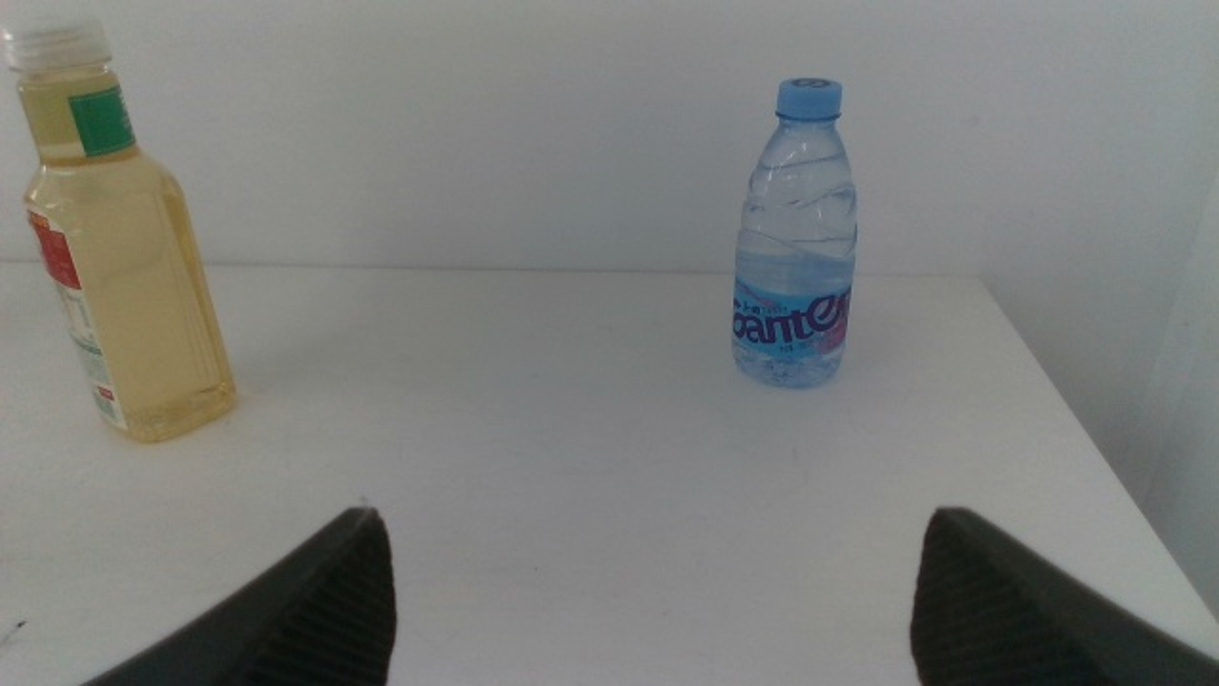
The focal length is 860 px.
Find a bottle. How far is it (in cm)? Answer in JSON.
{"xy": [797, 216], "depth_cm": 44.1}
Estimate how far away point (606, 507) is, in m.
0.399
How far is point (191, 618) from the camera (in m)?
0.342
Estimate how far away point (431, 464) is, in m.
0.433
